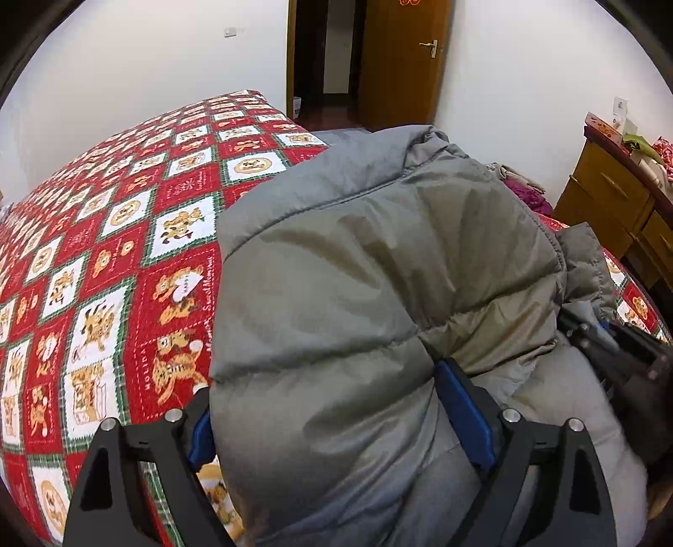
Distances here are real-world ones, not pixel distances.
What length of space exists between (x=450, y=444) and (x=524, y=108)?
1.691 meters

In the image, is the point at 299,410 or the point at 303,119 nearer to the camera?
the point at 299,410

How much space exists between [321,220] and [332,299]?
31 millimetres

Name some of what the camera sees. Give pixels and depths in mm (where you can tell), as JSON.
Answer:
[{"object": "red-and-white bear-print bedspread", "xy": [105, 253]}, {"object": "open brown wooden door", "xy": [400, 63]}, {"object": "puffy grey-olive quilted jacket", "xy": [379, 295], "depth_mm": 91}]

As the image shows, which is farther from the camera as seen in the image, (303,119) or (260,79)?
(303,119)

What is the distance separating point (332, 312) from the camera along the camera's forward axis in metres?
0.084

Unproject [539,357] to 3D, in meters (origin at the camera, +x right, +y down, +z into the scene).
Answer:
(0.097, 0.032, 0.096)

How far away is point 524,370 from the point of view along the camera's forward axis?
94 millimetres

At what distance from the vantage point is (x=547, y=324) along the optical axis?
0.098 m

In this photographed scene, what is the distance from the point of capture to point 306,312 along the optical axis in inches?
3.29

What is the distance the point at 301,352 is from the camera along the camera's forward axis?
78 millimetres

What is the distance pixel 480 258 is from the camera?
0.336ft

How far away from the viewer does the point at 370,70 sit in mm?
1740

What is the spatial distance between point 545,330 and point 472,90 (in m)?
1.867

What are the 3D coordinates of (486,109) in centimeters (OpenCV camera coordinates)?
(93.1, -114.9, 114.3)

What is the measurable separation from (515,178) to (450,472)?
1.349 metres

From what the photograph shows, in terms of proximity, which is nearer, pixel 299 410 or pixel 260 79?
pixel 299 410

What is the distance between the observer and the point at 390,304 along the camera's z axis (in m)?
0.092
